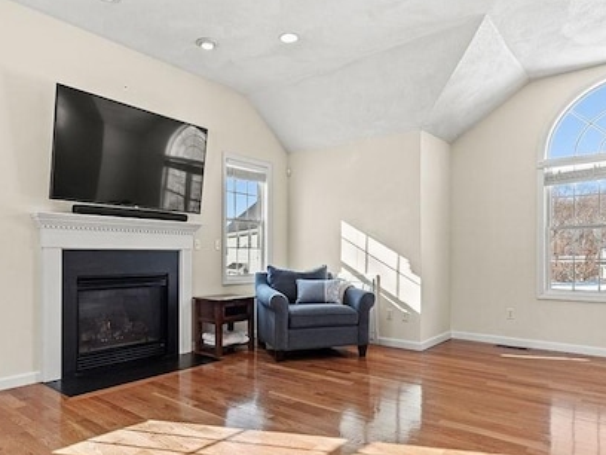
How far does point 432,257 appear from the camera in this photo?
5.44 m

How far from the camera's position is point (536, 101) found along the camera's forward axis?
5.43m

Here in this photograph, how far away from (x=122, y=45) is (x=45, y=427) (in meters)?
3.40

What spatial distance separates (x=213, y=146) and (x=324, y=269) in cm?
193

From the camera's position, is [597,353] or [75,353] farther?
[597,353]

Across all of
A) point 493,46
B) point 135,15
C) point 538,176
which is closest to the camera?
point 135,15

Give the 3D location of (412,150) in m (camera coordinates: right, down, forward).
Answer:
(1.22, -0.86, 5.30)

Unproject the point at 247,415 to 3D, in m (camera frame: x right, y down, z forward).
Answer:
(-0.38, 1.26, 2.94)

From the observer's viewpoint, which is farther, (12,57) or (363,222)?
(363,222)

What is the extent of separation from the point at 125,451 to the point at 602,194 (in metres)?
5.25

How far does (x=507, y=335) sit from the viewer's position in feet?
17.9

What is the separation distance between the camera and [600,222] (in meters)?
5.12

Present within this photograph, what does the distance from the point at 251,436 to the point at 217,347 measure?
195 centimetres

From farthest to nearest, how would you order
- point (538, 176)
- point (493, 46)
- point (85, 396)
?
point (538, 176) > point (493, 46) > point (85, 396)

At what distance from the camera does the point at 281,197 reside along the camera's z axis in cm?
619

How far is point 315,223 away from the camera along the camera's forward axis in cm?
605

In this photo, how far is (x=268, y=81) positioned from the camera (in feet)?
17.2

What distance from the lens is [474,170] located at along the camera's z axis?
5.79 meters

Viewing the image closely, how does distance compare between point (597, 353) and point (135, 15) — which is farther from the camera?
point (597, 353)

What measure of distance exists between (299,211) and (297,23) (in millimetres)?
2703

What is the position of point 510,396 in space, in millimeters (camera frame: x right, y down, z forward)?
(1564, 1291, 3508)

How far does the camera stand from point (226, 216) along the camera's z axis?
17.4ft

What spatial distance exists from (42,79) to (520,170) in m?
5.06
